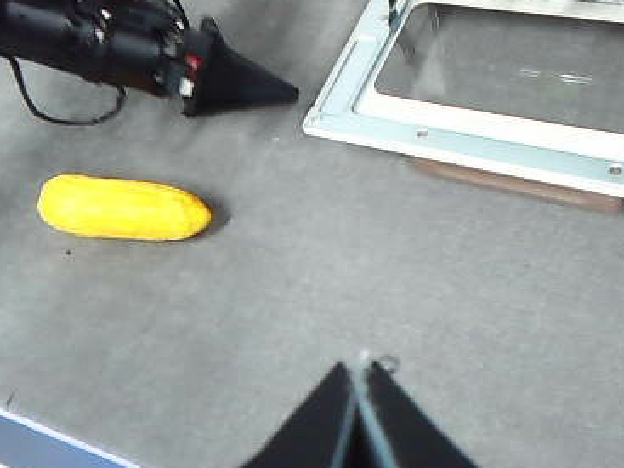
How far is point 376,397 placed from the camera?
0.113 metres

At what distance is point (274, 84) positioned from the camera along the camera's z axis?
0.575 metres

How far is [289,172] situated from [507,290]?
185mm

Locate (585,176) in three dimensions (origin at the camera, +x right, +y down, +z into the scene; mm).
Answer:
(159, -34, 438)

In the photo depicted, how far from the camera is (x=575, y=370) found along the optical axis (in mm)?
431

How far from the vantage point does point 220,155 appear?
1.935 ft

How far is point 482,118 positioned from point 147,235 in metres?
0.245

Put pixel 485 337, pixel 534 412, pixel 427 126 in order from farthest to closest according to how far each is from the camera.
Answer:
pixel 427 126
pixel 485 337
pixel 534 412

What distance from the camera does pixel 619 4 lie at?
0.492 metres

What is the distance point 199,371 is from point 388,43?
0.261 m

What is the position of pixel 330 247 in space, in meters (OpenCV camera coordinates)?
(0.013, 0.009, 0.522)

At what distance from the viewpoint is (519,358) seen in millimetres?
445

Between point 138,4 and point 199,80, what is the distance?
6.2 cm

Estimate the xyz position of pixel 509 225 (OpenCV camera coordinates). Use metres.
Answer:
(0.127, -0.006, 0.488)

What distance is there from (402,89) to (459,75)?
0.143 feet

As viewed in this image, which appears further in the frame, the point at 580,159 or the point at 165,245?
the point at 165,245

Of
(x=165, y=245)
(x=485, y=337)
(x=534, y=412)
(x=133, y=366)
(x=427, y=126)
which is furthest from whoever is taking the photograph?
(x=165, y=245)

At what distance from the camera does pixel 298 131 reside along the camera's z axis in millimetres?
578

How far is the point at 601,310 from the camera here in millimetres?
443

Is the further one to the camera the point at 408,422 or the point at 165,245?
the point at 165,245

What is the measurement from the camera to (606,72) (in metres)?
0.520

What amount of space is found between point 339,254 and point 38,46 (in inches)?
8.96
